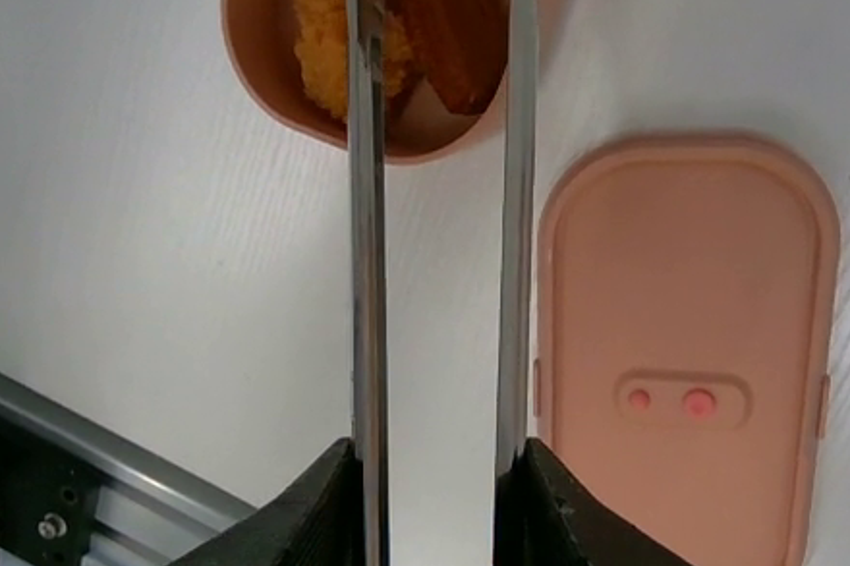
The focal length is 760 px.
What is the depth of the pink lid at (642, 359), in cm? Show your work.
True size ≈ 10.1 cm
Endpoints: (539, 352), (826, 373)
Size in the image = √((826 - 539)² + (373 - 352)²) = 288 px
Depth = focal length · true size / size in the image = 760 · 10.1 / 288 = 26.7 cm
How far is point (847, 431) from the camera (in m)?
0.27
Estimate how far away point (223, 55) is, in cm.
29.8
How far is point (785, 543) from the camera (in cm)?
28.4
